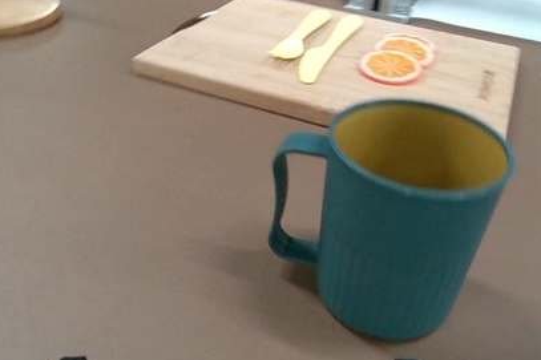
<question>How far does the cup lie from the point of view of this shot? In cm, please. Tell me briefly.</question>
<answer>Close to 27.6cm.</answer>
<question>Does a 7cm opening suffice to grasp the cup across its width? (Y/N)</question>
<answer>N</answer>
